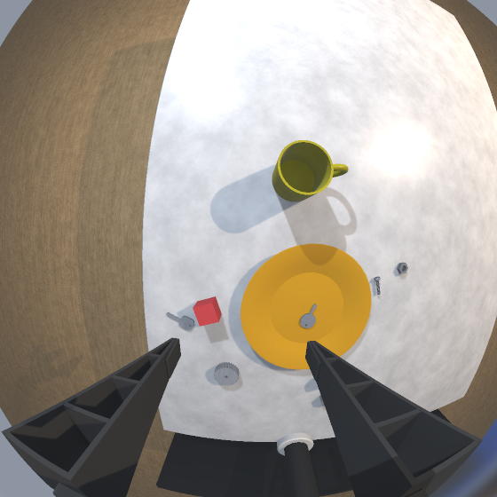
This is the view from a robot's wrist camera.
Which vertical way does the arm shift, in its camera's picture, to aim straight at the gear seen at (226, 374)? down
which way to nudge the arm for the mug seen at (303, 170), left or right right
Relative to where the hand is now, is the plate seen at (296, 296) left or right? right
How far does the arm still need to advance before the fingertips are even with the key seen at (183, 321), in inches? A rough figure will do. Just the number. 9
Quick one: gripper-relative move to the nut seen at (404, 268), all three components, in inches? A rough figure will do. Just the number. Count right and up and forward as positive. [+12, +0, +8]
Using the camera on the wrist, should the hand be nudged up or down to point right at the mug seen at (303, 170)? up
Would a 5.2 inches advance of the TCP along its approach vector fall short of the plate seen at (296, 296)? yes
